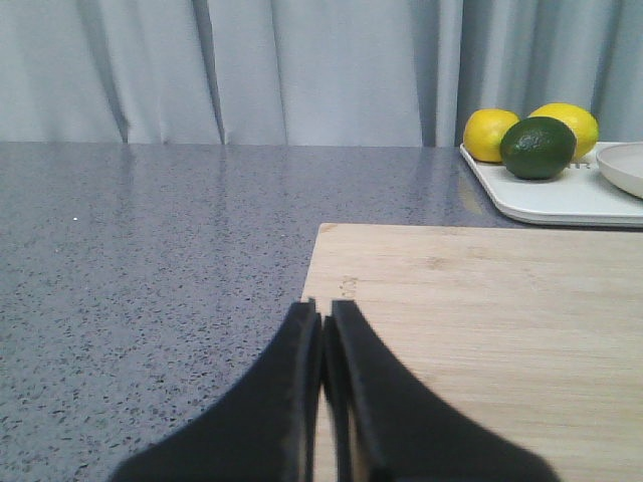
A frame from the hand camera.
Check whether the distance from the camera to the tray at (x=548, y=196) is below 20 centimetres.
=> no
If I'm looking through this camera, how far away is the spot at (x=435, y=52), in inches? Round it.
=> about 26 inches
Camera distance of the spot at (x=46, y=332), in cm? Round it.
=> about 28 centimetres
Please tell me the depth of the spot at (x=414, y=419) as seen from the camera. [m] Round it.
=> about 0.07 metres
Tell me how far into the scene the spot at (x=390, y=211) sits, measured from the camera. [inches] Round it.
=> about 18 inches
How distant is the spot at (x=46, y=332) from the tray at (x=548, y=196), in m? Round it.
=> about 0.43 metres
